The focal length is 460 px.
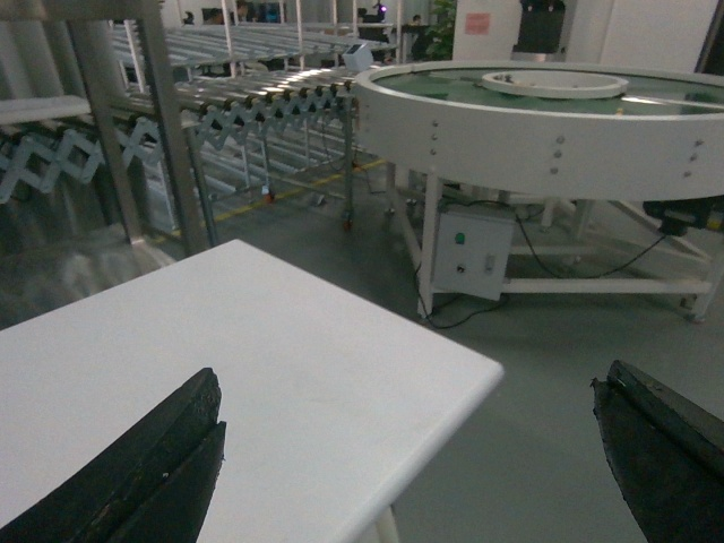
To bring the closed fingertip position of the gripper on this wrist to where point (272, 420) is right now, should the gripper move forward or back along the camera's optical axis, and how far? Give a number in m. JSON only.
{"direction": "forward", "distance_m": 0.326}

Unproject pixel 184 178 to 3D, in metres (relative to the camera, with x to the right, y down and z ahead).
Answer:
(-0.419, -0.235, 1.017)

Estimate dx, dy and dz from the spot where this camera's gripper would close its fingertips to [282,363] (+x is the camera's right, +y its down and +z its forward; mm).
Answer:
(-107, 65, 397)

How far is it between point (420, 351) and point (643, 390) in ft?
1.393

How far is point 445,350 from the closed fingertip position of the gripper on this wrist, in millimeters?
419

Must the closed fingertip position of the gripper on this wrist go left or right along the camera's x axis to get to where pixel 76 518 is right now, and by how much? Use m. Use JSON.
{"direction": "left", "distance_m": 0.048}

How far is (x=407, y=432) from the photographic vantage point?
0.412m

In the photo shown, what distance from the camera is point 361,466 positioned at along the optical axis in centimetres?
38.2

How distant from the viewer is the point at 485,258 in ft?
5.298

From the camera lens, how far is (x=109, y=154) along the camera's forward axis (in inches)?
46.63

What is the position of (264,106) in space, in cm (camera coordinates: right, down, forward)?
(-45.8, -74.6, 192.5)

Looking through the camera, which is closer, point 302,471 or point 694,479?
point 694,479

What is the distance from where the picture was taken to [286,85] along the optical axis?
2125 mm

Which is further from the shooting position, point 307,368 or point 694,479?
point 307,368

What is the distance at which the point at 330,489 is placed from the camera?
1.193ft

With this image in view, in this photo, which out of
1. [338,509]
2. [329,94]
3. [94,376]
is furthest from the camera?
[329,94]

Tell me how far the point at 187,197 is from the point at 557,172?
3.347ft

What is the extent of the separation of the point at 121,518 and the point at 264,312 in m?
0.527

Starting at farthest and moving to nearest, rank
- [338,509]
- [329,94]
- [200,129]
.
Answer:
[329,94] → [200,129] → [338,509]

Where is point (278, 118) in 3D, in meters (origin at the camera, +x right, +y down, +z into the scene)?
(-0.417, -0.734, 2.027)

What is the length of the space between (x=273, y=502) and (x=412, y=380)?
0.179 meters

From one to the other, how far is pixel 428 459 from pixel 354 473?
0.225 ft

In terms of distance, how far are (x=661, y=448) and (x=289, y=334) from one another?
0.485 metres

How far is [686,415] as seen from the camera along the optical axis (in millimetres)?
78

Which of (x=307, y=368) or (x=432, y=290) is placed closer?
(x=307, y=368)

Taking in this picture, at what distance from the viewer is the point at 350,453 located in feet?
1.292

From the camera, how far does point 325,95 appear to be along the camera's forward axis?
2199 millimetres
